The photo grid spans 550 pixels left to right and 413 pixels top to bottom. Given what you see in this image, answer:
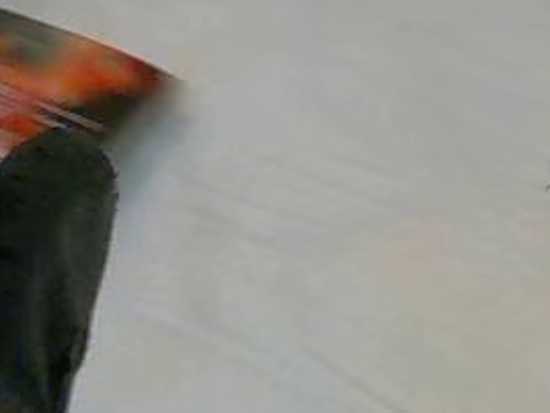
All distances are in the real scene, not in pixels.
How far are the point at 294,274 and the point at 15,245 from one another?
0.705 ft

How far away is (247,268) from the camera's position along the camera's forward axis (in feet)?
0.95

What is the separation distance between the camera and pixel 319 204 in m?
0.30

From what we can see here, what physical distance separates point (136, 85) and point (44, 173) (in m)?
0.24

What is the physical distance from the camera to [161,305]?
0.28m

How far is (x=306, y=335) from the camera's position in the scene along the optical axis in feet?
0.90

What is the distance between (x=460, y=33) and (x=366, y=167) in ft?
0.29

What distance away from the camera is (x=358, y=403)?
25.9cm

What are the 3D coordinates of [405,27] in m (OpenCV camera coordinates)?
(0.058, -0.080, 0.363)

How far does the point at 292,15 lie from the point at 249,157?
0.09 m

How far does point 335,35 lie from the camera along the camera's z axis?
1.183 feet

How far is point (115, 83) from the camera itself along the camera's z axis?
0.33 m

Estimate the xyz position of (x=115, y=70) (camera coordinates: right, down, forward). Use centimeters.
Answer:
(-6.4, -5.5, 32.9)

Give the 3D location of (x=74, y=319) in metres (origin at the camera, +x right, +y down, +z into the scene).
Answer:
(-0.020, 0.011, 0.085)

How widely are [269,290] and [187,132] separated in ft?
0.26

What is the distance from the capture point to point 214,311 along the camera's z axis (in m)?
0.28

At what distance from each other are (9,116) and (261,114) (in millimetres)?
99

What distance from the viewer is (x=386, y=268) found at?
28.7 cm
